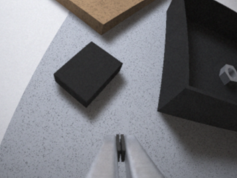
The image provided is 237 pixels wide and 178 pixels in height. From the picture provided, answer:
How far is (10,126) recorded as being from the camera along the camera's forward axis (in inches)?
6.64

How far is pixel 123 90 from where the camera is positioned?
0.220 meters

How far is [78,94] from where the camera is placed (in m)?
0.183

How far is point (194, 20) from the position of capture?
310 mm

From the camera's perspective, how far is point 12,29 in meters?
0.225

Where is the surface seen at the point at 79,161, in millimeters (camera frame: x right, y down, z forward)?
(-41, 80, 173)

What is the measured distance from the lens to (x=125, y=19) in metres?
0.278

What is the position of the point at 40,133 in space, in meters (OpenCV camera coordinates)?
(-0.086, 0.053, 0.175)

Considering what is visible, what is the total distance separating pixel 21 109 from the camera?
0.180 meters

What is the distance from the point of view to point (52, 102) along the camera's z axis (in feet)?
0.633

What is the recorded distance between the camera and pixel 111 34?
257 millimetres

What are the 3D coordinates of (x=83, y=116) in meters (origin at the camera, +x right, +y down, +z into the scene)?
(-0.040, 0.033, 0.195)
